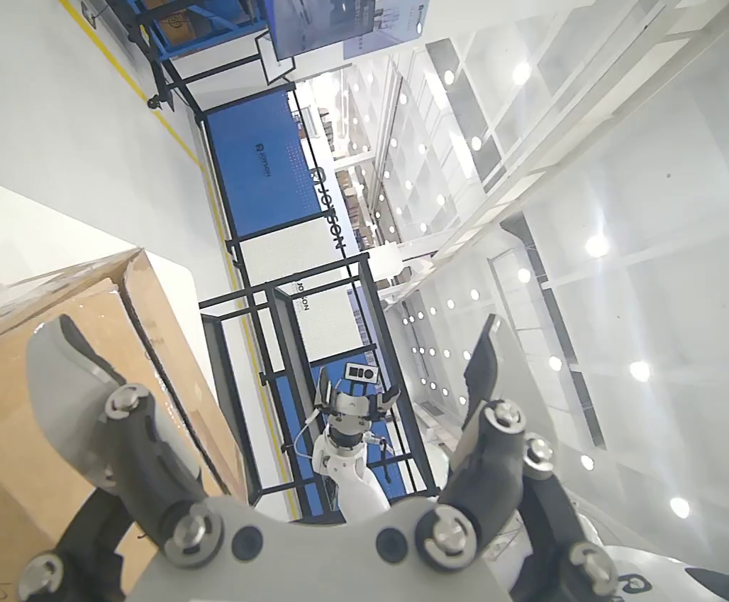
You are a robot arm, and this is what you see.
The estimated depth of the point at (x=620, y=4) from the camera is 360 centimeters.
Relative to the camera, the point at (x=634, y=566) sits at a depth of 40 centimeters.
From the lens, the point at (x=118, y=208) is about 158 centimeters away.
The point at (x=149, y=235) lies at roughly 183 centimeters from the camera.
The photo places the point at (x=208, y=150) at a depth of 334 centimeters.
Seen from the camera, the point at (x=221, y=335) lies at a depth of 146 centimeters.
